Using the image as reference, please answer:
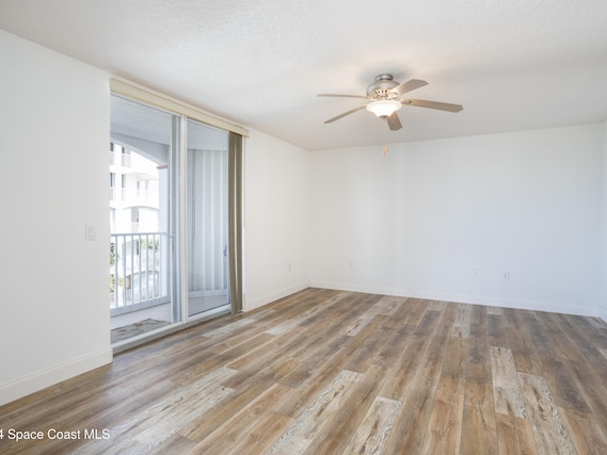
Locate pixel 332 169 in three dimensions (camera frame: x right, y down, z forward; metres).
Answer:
(0.53, -1.05, 5.93)

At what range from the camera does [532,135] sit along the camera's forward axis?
4.51 m

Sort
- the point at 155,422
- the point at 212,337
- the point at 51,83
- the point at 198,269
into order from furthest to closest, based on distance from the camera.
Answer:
the point at 198,269 > the point at 212,337 > the point at 51,83 > the point at 155,422

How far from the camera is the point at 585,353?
304 cm

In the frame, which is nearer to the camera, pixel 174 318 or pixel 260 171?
pixel 174 318

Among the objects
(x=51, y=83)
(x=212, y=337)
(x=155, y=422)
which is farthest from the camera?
(x=212, y=337)

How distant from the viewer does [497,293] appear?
4738 mm

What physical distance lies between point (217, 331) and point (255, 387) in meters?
1.34

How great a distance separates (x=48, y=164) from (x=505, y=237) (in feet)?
17.5

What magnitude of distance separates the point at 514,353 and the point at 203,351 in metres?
2.92

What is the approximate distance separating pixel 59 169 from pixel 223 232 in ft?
6.79

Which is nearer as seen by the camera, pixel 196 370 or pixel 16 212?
pixel 16 212

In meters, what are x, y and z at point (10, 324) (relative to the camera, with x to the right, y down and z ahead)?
(-1.99, 0.66, 2.24)

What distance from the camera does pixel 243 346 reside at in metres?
3.20

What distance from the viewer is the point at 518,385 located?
8.04 feet

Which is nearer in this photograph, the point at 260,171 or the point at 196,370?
the point at 196,370

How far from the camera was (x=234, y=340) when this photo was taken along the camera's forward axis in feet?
11.1

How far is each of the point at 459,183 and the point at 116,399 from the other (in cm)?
491

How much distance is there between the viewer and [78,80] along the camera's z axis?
2.61 meters

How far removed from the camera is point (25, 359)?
231cm

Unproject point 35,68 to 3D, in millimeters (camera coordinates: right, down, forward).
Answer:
(-1919, -1141, 2366)

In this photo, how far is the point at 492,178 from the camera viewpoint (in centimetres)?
476

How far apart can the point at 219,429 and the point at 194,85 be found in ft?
9.22
